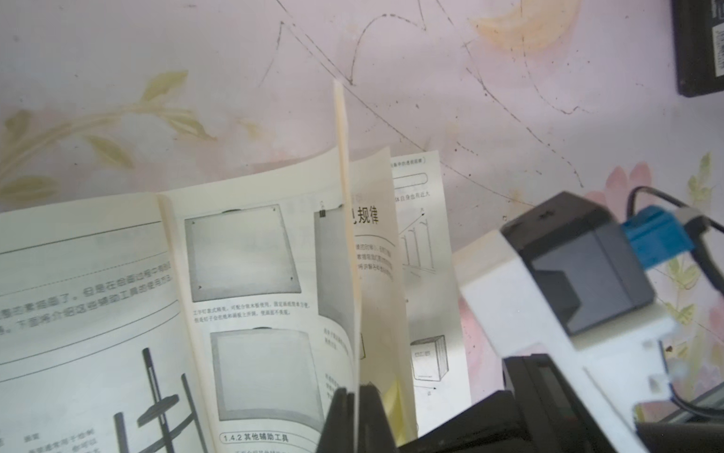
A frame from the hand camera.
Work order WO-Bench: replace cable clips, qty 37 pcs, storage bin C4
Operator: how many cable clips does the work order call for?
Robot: 37 pcs
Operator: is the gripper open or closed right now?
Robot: The gripper looks closed, with its fingers together at the bottom of the frame.
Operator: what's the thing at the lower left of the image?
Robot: It's an open book with printed Chinese text and pictures.
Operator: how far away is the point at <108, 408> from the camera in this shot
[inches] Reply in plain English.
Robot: The distance between the lens and the point at <108, 408> is 5.6 inches.
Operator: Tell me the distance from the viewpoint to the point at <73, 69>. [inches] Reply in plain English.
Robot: The z-distance from the camera to the point at <73, 69> is 6.7 inches.
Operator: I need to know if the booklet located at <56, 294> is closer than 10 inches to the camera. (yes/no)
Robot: yes
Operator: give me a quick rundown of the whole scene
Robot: An open book with Chinese text and illustrations lies on a pale, floral-patterned surface with dark scribbled lines on it. A thin, pale strip stands up in front of the book from the dark gripper fingers at the bottom. A white and black device with a blue connector and a black cable is on the right, and part of a black object shows in the top right corner.
